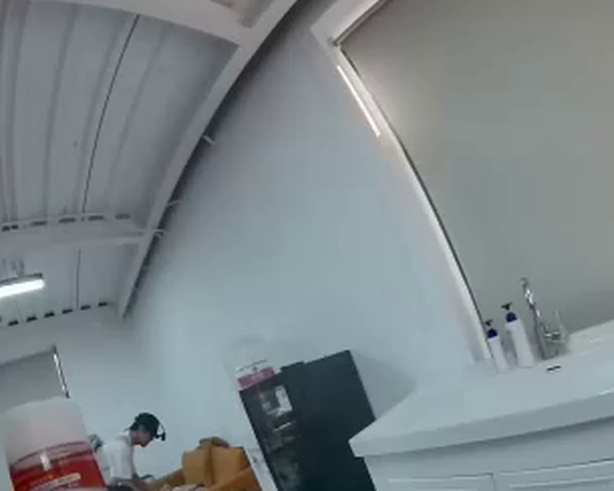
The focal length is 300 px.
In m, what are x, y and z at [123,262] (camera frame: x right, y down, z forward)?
(-1.992, 0.083, 3.200)

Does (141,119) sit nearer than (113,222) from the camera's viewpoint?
Yes

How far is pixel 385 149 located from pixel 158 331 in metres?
2.846

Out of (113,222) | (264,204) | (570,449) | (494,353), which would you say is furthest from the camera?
(113,222)

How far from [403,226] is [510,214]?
409mm

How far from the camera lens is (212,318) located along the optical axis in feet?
7.140

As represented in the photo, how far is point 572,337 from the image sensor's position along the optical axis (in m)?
0.759

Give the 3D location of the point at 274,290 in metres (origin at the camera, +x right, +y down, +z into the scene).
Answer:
(-0.180, 0.242, 1.681)

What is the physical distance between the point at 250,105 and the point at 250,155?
33.5 cm

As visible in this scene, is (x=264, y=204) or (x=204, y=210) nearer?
(x=264, y=204)

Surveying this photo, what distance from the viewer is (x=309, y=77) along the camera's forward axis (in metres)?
1.607

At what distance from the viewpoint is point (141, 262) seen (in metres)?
3.044

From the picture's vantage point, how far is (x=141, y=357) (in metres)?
3.507

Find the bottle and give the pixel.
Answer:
(63,479)

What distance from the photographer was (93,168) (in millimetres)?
2177

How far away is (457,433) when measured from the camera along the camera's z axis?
0.501m

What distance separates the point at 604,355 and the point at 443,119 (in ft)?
3.562

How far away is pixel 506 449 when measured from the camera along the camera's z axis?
43.1 centimetres
